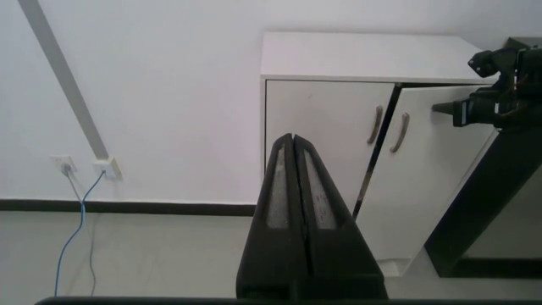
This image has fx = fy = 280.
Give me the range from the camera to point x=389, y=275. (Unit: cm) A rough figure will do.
106 cm
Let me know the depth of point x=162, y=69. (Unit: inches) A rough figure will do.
32 in
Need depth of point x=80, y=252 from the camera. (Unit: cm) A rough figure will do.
112 cm
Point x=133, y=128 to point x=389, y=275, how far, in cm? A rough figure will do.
108 cm
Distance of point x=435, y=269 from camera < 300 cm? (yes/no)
Yes
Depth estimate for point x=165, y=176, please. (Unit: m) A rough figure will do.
1.10 m
